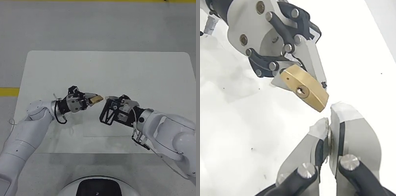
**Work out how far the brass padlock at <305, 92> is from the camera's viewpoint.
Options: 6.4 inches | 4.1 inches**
6.4 inches

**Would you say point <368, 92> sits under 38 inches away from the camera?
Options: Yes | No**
Yes

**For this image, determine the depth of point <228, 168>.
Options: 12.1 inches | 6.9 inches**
12.1 inches

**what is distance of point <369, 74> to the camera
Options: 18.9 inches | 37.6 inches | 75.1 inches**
18.9 inches

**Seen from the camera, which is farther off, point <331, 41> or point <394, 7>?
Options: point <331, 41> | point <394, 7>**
point <394, 7>

